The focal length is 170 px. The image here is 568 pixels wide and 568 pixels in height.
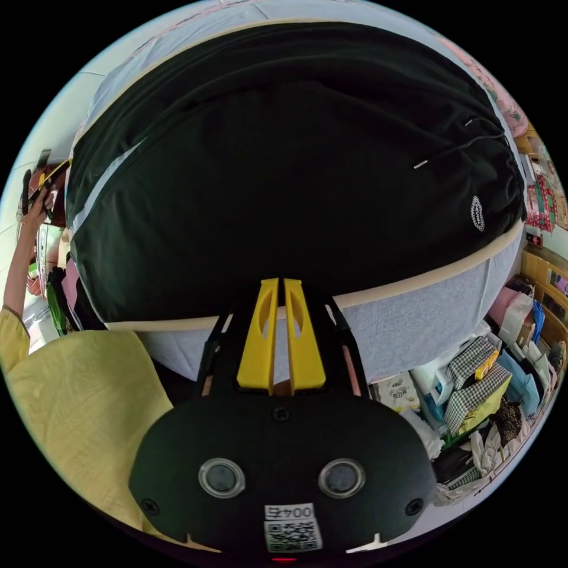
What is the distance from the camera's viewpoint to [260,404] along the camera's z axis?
47mm

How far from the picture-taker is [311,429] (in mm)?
39

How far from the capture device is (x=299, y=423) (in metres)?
0.041

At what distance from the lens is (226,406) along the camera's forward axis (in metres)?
0.046

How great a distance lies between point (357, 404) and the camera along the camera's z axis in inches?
1.78

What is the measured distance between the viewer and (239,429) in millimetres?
39

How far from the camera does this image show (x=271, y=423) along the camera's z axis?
42 mm

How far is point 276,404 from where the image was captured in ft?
0.154

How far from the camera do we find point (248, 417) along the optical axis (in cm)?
4.3
